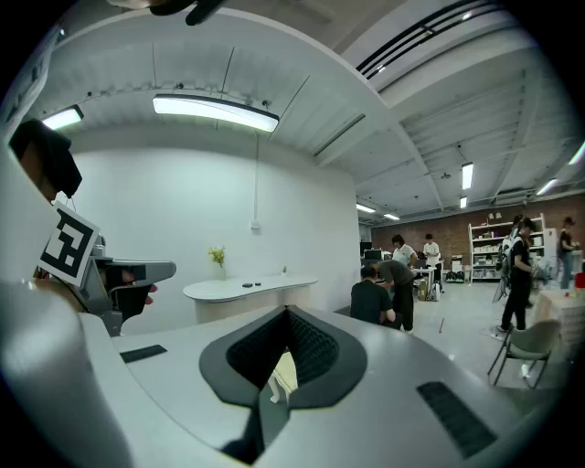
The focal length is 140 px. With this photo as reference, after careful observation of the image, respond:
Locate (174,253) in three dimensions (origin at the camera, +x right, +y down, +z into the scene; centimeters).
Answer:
(-112.3, 15.5, 109.8)

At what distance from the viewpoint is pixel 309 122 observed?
1.372m

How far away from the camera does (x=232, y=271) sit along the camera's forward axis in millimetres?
1357

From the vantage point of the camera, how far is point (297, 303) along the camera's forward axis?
47.53 inches

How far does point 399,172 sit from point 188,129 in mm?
3478

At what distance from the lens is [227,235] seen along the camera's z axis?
136.5cm

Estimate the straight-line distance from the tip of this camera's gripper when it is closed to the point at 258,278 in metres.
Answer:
1.359

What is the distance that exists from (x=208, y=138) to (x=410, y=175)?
3505 millimetres

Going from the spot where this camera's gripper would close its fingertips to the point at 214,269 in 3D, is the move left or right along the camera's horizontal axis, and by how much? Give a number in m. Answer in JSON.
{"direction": "left", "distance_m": 0.761}

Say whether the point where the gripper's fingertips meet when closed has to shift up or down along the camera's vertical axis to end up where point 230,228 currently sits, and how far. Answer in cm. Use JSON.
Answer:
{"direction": "up", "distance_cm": 15.3}

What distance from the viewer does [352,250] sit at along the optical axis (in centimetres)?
226.2

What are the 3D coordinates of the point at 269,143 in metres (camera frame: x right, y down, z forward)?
(-0.294, -1.280, 1.667)

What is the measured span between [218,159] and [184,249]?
3.444 ft

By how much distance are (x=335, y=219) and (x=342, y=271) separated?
0.840 metres

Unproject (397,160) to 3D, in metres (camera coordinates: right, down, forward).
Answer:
(1.842, -1.338, 1.863)

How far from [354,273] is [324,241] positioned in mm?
893

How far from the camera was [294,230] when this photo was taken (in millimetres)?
1747

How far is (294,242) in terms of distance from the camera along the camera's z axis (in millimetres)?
1733

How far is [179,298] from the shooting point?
107.6 centimetres

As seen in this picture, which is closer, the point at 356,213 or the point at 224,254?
the point at 224,254

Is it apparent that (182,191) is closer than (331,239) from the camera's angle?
Yes

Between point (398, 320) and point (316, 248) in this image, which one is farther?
point (316, 248)

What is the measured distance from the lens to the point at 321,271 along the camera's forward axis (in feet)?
6.236

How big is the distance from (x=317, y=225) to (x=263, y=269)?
3.152ft

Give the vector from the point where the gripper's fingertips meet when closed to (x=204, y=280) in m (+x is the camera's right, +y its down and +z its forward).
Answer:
(-0.850, 0.370, 1.106)
